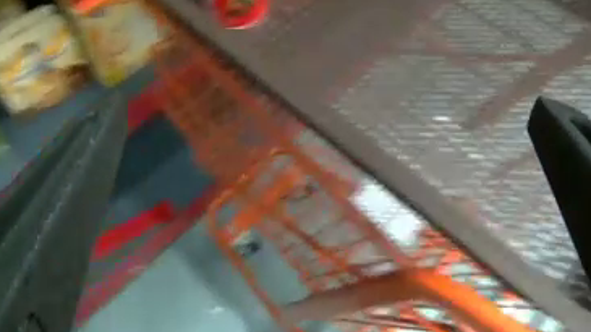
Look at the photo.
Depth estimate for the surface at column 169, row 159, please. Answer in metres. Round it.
The depth is 1.07 metres.
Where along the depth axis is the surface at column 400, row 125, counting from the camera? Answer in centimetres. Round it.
It's about 46 centimetres away.
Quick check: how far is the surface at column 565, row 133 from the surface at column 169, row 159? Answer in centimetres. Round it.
Just about 101 centimetres.
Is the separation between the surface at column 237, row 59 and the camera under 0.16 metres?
nope
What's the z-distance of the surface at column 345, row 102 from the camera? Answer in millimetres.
The depth is 473 millimetres.
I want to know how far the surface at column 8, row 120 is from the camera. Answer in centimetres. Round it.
Estimated at 73 centimetres.
